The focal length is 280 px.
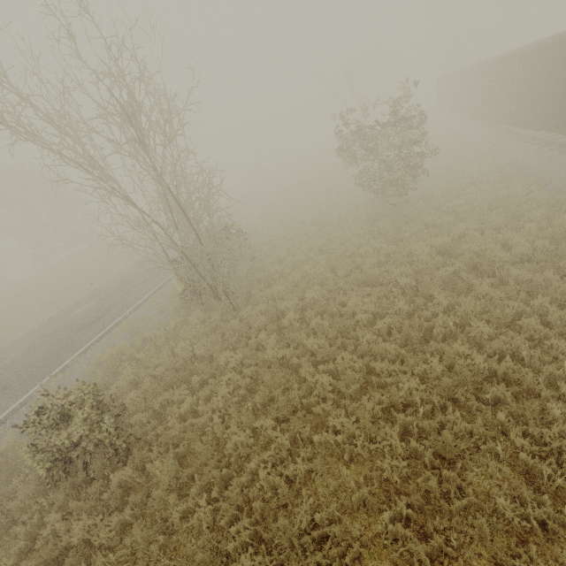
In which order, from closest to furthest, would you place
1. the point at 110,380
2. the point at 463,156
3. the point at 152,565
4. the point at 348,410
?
the point at 152,565, the point at 348,410, the point at 110,380, the point at 463,156

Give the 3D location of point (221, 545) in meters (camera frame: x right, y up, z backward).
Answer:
(-0.98, -4.19, -4.52)

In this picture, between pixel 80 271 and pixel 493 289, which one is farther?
pixel 80 271

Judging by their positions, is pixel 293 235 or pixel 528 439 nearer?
pixel 528 439

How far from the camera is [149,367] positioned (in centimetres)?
1002

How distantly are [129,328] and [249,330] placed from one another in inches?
254

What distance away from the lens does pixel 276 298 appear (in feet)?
34.9

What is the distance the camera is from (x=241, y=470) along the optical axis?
5.88 m

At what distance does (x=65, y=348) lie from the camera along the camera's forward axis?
1266 centimetres

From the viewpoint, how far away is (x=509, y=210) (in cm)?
1078

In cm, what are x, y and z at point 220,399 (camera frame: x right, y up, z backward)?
(-154, -287, -697)

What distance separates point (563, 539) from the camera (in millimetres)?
3764

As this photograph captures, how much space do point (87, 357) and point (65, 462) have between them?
631 cm

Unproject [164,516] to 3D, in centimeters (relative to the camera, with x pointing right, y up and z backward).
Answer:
(-218, -432, -523)

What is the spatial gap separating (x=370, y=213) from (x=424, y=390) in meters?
11.4

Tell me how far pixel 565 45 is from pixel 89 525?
22.3 m

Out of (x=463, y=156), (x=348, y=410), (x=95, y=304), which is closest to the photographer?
(x=348, y=410)

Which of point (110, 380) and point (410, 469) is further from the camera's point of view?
point (110, 380)

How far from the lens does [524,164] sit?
48.5 ft

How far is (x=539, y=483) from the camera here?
4.31 meters

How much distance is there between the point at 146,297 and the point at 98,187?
7418mm

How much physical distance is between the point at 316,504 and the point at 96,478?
16.7ft

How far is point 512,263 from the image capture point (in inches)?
345
